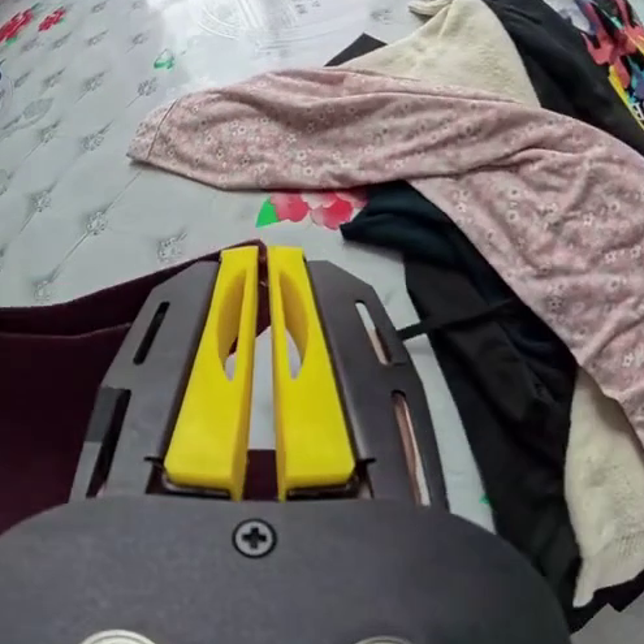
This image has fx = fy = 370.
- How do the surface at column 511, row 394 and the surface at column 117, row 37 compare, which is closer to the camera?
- The surface at column 511, row 394.
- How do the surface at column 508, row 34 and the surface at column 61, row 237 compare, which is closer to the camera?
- The surface at column 508, row 34.
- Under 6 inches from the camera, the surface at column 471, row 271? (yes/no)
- No.
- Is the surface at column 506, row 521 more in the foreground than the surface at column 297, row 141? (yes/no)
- Yes.
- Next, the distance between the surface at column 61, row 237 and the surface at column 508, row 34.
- 22.2 inches.
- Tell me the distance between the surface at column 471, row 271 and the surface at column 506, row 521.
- 9.0 inches.
